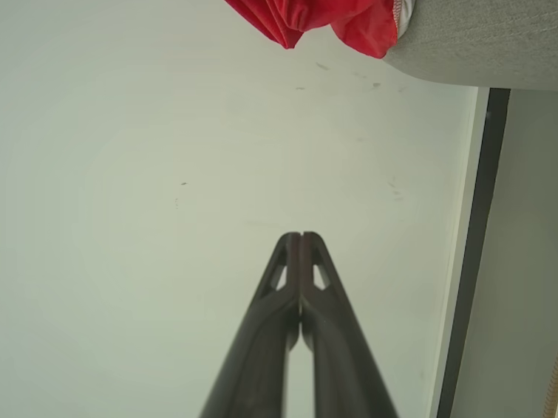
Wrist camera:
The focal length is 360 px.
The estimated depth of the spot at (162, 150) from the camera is 63.2 cm.
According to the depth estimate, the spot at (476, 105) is 61.4 cm from the camera.
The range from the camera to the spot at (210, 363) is 80.6 cm.
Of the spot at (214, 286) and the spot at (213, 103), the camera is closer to the spot at (213, 103).
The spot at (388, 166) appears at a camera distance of 65.9 cm.
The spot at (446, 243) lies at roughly 72.2 cm from the camera.
